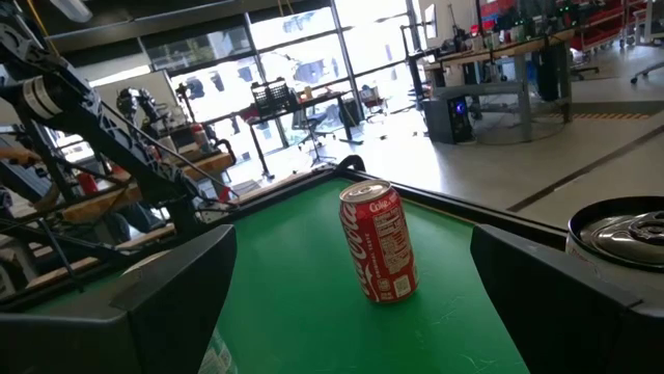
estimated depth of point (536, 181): 2.19 metres.
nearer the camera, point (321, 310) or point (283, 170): Point (321, 310).
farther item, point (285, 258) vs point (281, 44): Point (281, 44).
